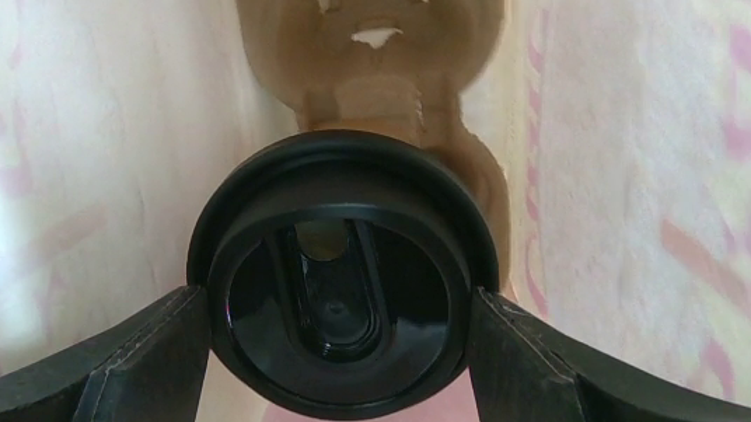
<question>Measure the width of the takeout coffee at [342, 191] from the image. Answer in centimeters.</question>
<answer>7.2 cm.</answer>
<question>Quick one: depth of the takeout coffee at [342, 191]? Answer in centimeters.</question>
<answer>13.2 cm.</answer>
